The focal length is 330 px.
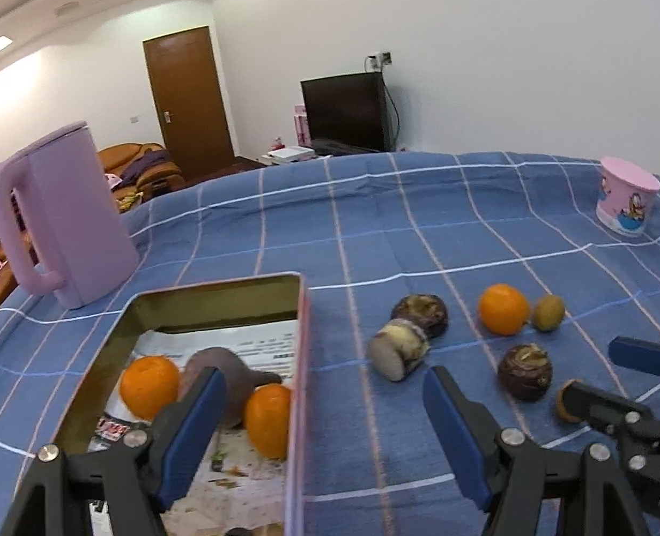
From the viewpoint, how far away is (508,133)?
3.541ft

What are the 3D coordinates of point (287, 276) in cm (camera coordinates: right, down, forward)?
(-3.0, 0.6, 23.1)

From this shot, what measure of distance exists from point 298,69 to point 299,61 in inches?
2.75

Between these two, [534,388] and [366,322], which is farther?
[366,322]

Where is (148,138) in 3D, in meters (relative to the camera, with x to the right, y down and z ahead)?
(-2.229, -1.648, 3.397)

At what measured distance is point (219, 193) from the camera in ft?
1.386

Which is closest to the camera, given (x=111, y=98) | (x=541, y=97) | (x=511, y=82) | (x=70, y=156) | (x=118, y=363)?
(x=118, y=363)

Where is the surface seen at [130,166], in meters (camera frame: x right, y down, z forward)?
(-2.080, -1.098, 2.869)

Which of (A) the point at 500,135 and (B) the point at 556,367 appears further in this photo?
(A) the point at 500,135

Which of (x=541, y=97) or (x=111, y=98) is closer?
(x=541, y=97)

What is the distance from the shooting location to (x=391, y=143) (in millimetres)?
1601

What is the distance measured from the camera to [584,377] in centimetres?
16.5

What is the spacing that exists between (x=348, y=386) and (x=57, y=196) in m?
0.363

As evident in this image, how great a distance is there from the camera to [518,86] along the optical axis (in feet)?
3.078

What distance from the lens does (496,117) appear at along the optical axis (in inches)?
42.91

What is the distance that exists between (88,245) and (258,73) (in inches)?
122.61

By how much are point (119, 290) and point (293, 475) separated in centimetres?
33.9

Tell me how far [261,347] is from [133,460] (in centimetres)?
17.6

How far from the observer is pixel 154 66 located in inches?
120.56

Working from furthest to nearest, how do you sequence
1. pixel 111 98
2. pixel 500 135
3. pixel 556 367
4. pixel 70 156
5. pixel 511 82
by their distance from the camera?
pixel 111 98, pixel 500 135, pixel 511 82, pixel 70 156, pixel 556 367

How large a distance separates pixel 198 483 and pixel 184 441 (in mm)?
109

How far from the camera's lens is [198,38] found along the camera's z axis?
10.461 feet

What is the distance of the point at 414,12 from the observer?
1143 millimetres
